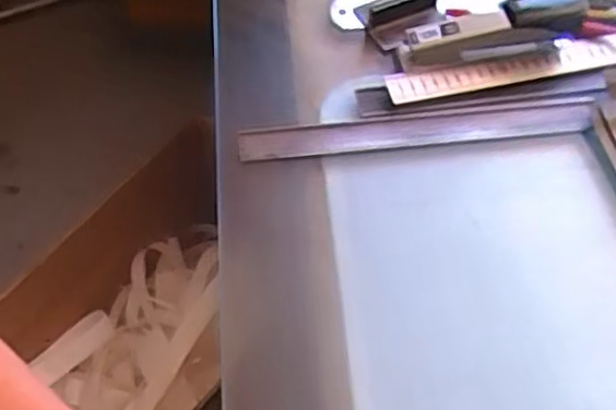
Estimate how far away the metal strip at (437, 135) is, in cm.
58.5
